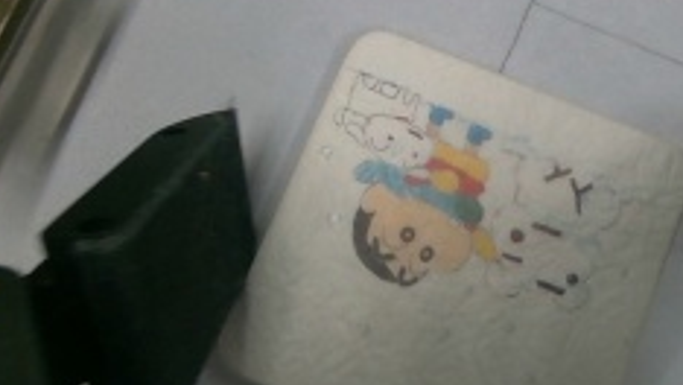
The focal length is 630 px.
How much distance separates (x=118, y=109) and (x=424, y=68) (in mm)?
50

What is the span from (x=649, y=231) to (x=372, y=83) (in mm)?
48

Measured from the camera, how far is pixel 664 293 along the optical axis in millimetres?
93

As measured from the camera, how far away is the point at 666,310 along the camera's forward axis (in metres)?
0.093

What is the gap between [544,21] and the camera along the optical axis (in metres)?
0.102

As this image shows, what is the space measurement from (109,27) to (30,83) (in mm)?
16

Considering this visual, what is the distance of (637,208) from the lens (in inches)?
3.55

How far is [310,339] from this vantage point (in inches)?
3.71

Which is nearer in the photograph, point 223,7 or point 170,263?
point 170,263

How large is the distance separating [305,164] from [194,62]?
27mm

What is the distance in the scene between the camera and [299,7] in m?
0.108

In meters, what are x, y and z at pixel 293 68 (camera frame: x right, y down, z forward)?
(-0.007, -0.020, 0.106)

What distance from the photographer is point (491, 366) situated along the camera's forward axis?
9.0 centimetres

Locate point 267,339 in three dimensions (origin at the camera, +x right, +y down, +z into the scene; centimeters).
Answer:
(-1.1, 2.2, 9.6)

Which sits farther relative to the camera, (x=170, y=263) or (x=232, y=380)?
(x=232, y=380)

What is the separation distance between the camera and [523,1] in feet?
0.338

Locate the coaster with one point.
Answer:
(462,263)
